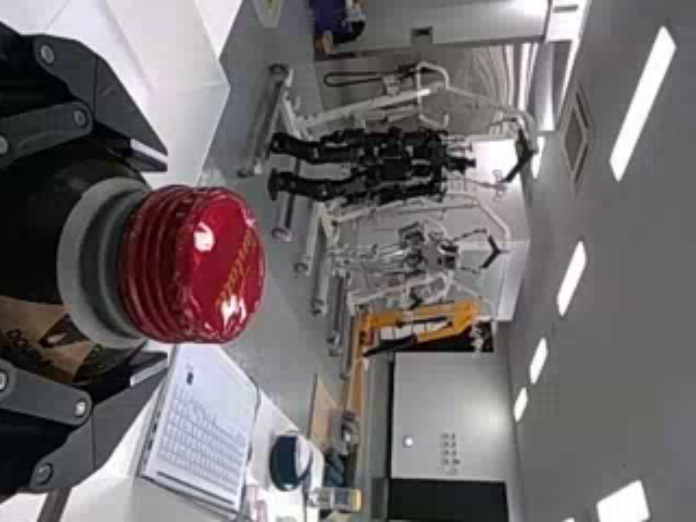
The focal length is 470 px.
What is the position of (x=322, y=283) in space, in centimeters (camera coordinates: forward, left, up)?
(436.4, 22.5, -21.0)

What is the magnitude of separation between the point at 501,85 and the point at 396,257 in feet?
10.40

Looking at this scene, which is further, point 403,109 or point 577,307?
point 577,307

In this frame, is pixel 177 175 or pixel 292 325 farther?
pixel 292 325

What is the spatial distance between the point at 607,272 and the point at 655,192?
1.10 metres

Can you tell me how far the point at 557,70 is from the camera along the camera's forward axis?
541.7 centimetres

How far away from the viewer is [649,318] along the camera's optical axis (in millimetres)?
3546

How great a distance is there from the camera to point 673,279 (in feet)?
10.49

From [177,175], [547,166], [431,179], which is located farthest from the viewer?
[547,166]

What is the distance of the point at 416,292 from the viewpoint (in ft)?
16.78

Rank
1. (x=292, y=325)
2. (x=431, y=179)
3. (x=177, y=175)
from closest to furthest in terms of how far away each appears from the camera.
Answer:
(x=177, y=175)
(x=431, y=179)
(x=292, y=325)

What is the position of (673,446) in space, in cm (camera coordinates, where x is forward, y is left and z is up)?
(318.6, -226.8, -129.9)

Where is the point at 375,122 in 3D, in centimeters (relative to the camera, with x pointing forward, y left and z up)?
(386.7, -22.6, 113.5)

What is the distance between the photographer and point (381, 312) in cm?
652.5

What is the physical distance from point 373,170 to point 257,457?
225.1cm

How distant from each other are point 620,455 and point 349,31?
4.89 metres

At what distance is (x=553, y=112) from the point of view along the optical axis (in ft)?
18.23

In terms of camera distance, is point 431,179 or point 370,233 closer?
point 431,179

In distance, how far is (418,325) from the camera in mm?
6314

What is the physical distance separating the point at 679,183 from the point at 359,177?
2178 millimetres

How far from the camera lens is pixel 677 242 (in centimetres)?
315.4

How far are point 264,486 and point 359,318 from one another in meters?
5.25

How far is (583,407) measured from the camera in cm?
491.9
